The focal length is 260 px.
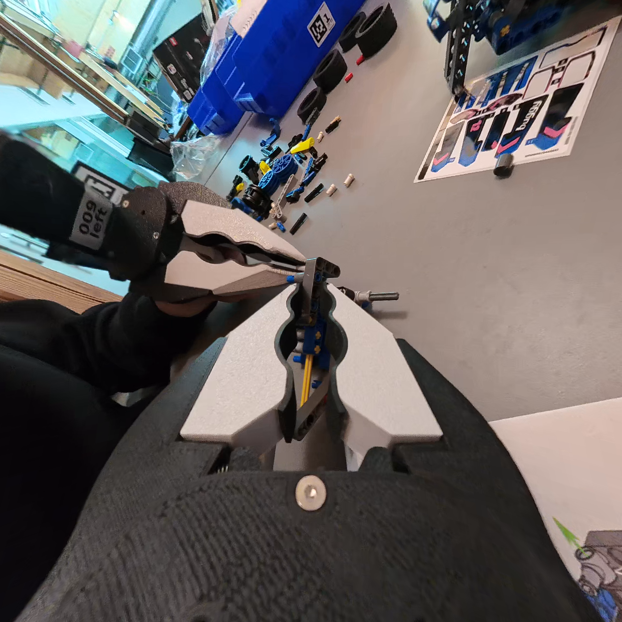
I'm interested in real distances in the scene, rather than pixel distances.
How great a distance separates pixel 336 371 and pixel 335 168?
24.5 centimetres

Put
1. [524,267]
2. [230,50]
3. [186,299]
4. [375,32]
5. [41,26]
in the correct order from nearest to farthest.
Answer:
[524,267] → [186,299] → [375,32] → [230,50] → [41,26]

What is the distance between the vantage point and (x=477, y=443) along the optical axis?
0.204 feet

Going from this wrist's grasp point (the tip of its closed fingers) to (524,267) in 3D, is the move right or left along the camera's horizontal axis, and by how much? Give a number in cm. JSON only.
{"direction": "right", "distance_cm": 9.5}

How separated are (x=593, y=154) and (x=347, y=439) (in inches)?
6.37

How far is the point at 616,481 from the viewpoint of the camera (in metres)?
0.076

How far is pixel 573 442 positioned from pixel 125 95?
21.141ft

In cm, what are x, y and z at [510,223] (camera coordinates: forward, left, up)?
(12.7, -9.7, 4.3)

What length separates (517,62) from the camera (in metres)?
0.163

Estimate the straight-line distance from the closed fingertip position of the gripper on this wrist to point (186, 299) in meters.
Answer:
0.093

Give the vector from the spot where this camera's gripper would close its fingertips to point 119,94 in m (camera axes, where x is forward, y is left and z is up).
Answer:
(4.308, 3.281, 3.688)

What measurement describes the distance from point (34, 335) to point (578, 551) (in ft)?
1.369

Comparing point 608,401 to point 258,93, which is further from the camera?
point 258,93

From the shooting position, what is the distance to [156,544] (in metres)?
0.043

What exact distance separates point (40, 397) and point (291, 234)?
0.273 metres

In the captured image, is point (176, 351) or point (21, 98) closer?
point (176, 351)

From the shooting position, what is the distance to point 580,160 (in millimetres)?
118

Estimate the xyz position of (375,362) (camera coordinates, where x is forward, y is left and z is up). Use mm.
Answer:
(84, -21, -17)

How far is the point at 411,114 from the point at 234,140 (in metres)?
0.564

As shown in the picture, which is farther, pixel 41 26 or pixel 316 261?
pixel 41 26

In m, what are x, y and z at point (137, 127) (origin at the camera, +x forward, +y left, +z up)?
(2.863, 1.900, 2.010)

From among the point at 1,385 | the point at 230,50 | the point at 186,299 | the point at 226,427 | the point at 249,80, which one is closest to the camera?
the point at 226,427

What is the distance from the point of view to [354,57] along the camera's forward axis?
0.343 m

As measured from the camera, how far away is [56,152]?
4.109m

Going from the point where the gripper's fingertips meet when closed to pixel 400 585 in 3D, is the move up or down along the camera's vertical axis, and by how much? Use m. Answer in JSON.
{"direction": "down", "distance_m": 0.056}

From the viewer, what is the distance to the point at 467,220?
14.3cm

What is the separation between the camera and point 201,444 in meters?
0.062
